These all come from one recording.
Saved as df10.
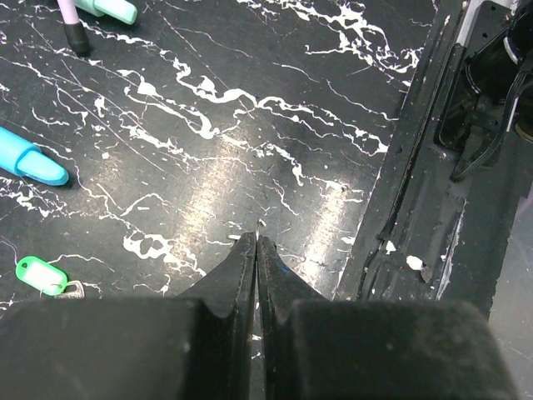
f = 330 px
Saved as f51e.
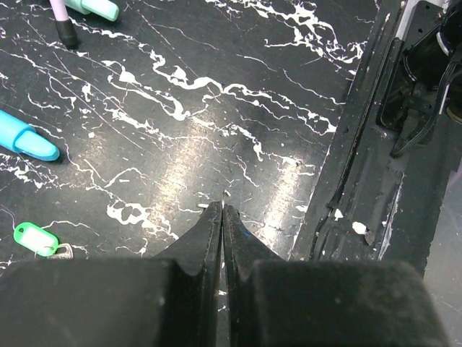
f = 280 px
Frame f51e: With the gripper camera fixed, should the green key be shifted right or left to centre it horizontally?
Right
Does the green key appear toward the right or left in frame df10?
Left
